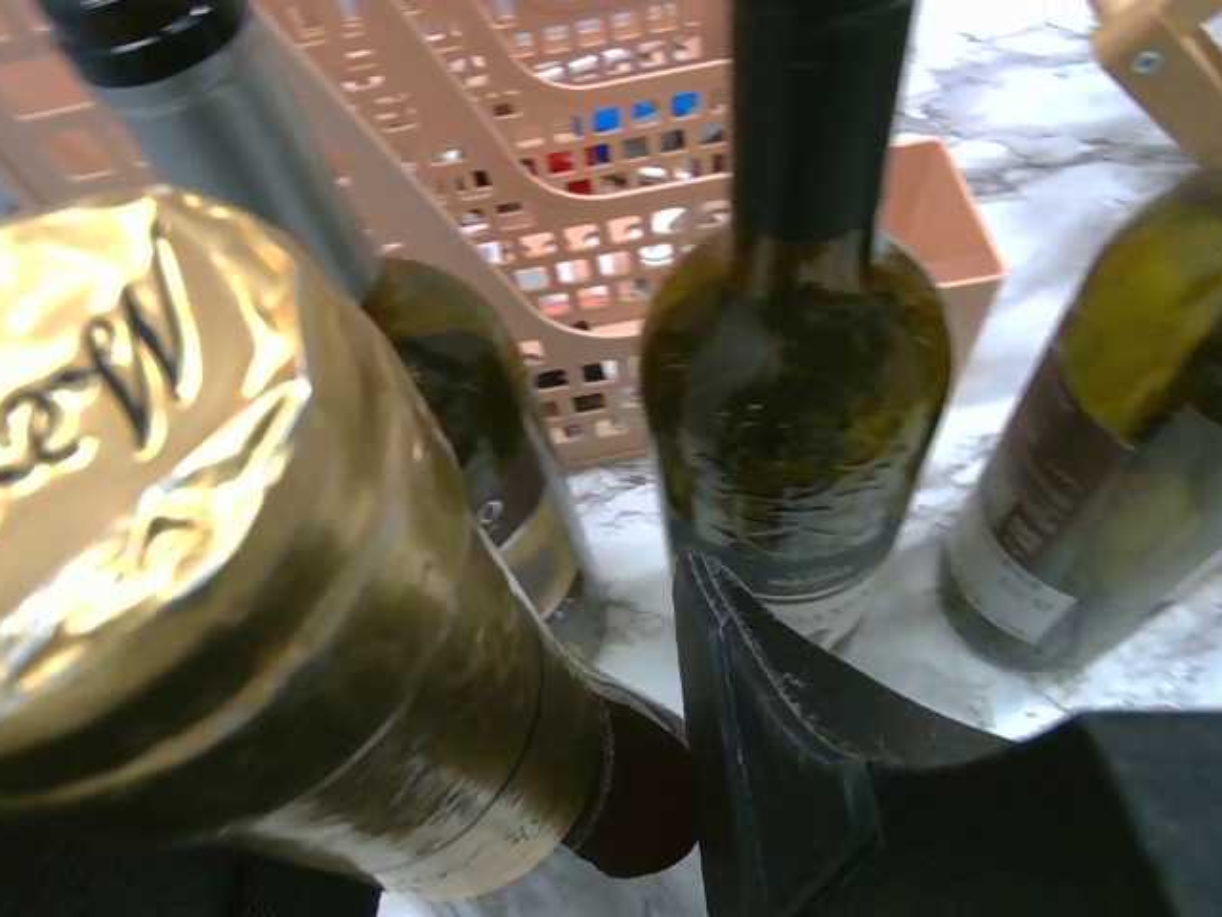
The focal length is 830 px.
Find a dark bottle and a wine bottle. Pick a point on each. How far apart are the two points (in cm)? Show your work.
Dark bottle: pixel (170, 58), depth ≈ 11.9 cm
Wine bottle: pixel (795, 352), depth ≈ 16.5 cm
Gap in the image plane ≈ 10.8 cm
Depth gap = 16.5 - 11.9 = 4.6 cm
Total distance = √(gap in the image plane² + depth gap²) = √(10.8² + 4.6²) = 11.7 cm
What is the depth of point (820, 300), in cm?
16.0
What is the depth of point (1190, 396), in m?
0.182
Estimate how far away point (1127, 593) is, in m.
0.247
